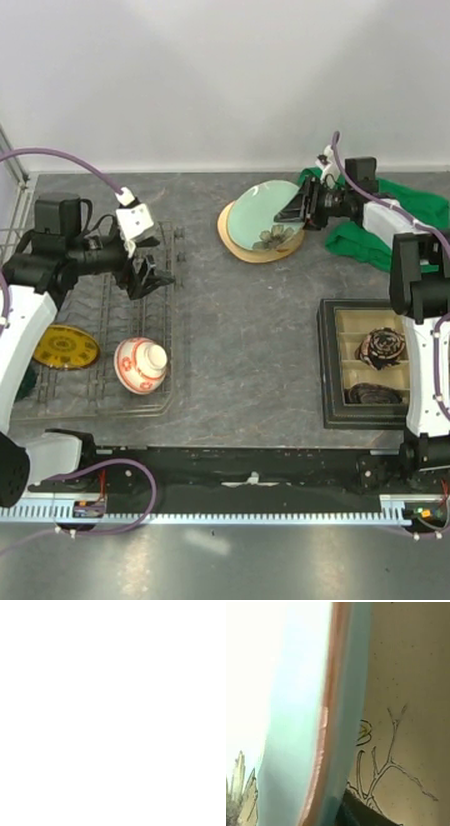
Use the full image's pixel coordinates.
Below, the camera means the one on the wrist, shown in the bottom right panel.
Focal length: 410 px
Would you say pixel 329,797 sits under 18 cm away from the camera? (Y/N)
Y
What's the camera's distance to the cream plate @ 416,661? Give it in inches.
5.7 in
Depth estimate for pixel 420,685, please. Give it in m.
0.145 m
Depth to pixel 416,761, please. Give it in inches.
5.9 in
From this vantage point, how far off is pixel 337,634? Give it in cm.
10.1 cm
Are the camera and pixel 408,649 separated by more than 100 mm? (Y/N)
Y
